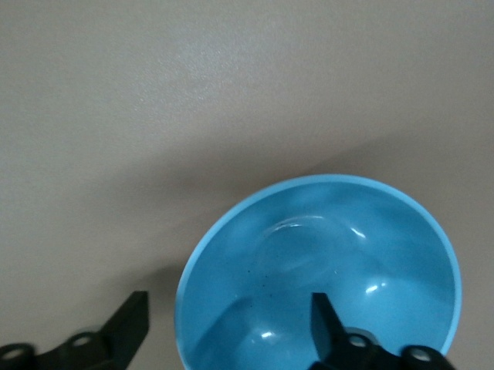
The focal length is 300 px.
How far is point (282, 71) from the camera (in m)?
0.17
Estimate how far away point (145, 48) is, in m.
0.16
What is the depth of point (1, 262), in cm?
17.5
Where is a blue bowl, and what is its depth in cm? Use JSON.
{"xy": [332, 247], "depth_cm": 17.9}
